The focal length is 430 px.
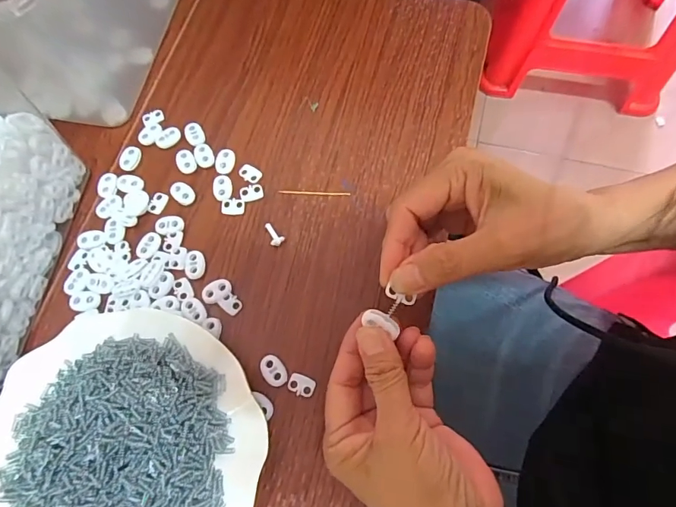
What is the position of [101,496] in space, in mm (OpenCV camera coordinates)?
(-146, 150, 266)

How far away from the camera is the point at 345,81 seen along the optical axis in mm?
388

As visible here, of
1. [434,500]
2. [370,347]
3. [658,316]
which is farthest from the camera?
[658,316]

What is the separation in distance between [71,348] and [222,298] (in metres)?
0.108

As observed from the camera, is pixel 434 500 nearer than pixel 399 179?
Yes

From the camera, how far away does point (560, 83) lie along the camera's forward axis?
3.314ft

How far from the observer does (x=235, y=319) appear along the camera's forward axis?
321 mm

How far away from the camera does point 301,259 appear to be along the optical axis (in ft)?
1.099

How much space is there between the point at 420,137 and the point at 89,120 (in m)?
0.292

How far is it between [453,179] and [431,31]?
24.6 centimetres

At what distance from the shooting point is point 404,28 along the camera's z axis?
0.414 meters

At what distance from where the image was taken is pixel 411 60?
396mm

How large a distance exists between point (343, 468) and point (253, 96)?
315mm

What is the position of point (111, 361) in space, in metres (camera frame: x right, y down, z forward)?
(-0.153, 0.073, 0.291)

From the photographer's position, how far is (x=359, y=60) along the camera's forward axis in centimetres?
39.5

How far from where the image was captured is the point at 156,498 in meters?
0.267

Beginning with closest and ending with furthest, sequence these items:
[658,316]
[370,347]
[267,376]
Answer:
[370,347], [267,376], [658,316]

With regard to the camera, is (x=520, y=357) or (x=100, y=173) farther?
(x=520, y=357)

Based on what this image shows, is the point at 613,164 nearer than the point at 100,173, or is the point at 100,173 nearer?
the point at 100,173

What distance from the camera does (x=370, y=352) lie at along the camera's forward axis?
0.776 ft

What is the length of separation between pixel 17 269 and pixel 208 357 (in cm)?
15.2

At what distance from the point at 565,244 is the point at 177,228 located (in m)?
0.277

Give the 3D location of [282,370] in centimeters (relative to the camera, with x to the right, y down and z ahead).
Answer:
(-3.9, 8.3, 30.4)
